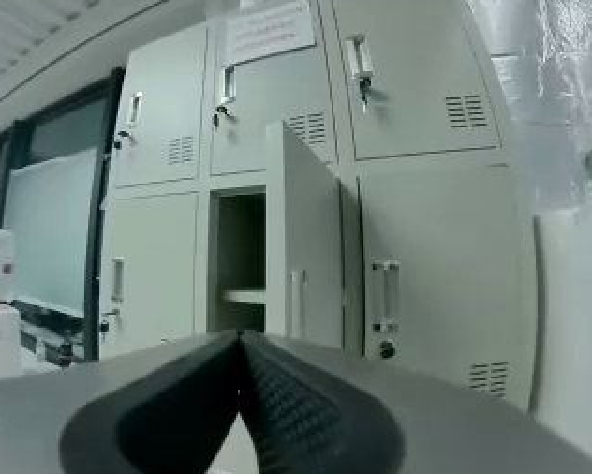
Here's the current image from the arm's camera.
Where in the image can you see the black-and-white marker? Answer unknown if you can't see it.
unknown

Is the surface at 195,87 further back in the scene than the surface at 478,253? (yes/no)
yes

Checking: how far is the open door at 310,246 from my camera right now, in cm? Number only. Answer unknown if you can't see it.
32.6

